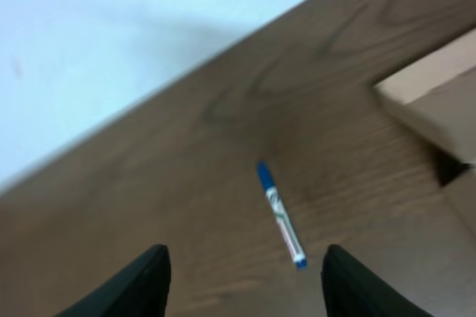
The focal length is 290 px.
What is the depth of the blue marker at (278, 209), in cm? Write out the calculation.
Actual size ≈ 14.5 cm
Endpoints: (258, 162), (303, 268)
Size in the image = √((303 - 258)² + (268 - 162)²) = 115 px
Distance = focal length × actual size / size in the image = 290 × 14.5 / 115 = 36.6 cm
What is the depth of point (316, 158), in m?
0.37
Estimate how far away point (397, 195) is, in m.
0.33
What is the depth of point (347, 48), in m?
0.40
